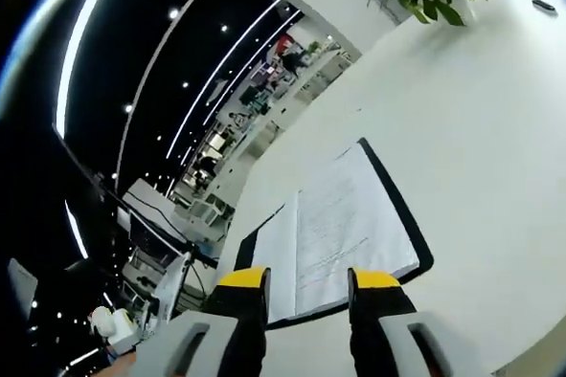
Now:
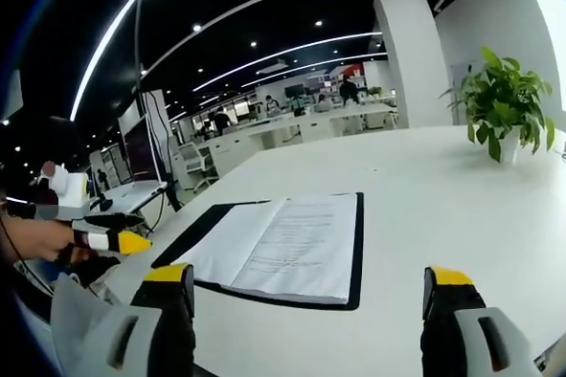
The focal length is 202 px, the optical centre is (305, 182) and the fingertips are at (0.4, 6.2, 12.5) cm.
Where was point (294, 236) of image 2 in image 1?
[326, 225]
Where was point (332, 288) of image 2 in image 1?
[395, 257]
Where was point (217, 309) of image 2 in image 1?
[292, 346]
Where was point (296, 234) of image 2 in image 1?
[327, 222]
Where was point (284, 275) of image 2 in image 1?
[339, 272]
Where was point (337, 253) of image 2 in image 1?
[377, 215]
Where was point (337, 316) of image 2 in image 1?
[418, 282]
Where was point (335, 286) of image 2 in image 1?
[397, 253]
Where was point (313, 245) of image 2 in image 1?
[349, 222]
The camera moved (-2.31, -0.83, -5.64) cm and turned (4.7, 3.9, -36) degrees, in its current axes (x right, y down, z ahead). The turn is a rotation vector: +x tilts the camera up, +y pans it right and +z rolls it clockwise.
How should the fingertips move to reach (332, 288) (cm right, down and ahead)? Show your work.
In image 1: (395, 257)
Lens distortion: significant, but it mostly cancels in the depth
With the camera's turn undone = (395, 257) rotated by (-4.7, -3.9, 36) degrees = (316, 310)
Shift in y = 310 - 288 = 22 px
Pixels from centre = 310 - 182 = 128 px
Depth = (focal length * move down - pixels from centre * move ahead) / shift = (202 * (-0.83) - 128 * (-5.64)) / 22 = (-167.66 - (-721.92)) / 22 = 554.26 / 22 = 25.2 cm
Right of the camera: about 3.8 cm
Down from the camera: about 14.9 cm
Offset = (right, down, depth) - fingertips = (3.8, 14.9, 25.2) - (0.4, 6.2, 12.5) = (3.4, 8.7, 12.7) cm
Between the fingers? no
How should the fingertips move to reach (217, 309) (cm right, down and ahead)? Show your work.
In image 1: (292, 346)
Lens distortion: too large to triangulate
Depth by eye: about 25.0 cm
Right of the camera: about -13.7 cm
Down from the camera: about 20.1 cm
Offset = (right, down, depth) - fingertips = (-13.7, 20.1, 25.0) - (0.4, 6.2, 12.5) = (-14.1, 13.9, 12.5) cm
Between the fingers? no
